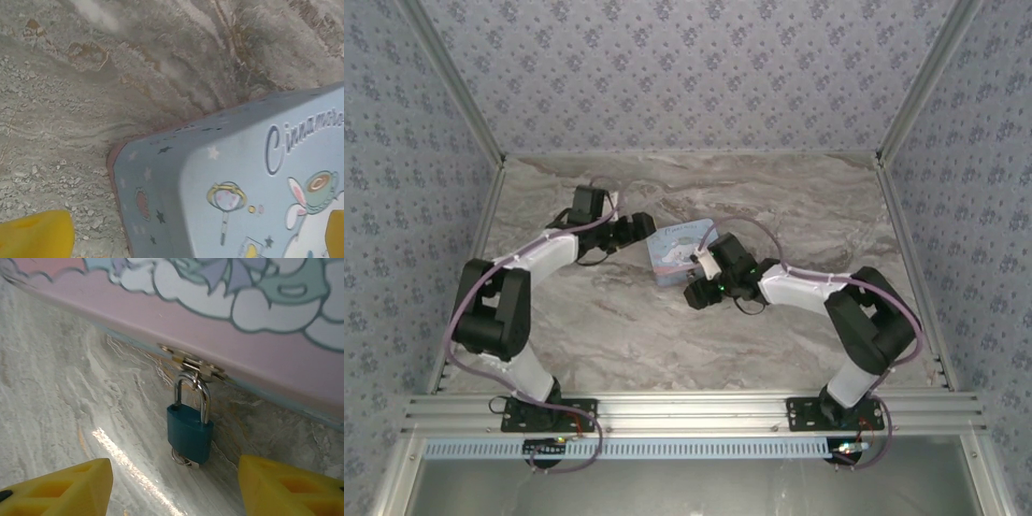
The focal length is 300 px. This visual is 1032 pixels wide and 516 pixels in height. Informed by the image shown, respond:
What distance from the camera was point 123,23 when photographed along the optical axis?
179mm

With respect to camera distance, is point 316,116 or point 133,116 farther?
point 133,116

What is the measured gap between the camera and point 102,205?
173mm

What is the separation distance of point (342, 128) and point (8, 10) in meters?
0.20

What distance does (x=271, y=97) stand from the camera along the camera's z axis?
0.23m

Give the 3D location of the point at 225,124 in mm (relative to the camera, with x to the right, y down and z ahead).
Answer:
(27, -2, 151)

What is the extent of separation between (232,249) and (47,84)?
0.12m

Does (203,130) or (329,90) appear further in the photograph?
(329,90)

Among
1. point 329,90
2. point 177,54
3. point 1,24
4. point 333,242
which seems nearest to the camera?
point 333,242

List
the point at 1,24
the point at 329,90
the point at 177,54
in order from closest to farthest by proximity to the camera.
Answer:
1. the point at 1,24
2. the point at 329,90
3. the point at 177,54

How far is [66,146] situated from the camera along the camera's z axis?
0.16 meters

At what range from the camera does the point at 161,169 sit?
122 millimetres

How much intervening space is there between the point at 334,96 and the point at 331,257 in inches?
4.53

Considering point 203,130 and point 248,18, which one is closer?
point 203,130

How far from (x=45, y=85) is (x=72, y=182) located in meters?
0.05

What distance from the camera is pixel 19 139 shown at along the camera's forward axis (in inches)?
5.89

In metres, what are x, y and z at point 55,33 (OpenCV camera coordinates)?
(-0.061, -0.050, 0.157)

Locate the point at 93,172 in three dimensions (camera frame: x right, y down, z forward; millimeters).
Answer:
(-43, 24, 170)

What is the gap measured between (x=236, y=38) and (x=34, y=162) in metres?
0.17

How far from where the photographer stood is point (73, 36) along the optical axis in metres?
0.16

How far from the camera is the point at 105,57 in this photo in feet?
0.57

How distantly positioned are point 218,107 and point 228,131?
9.5 cm

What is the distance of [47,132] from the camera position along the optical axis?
157 millimetres
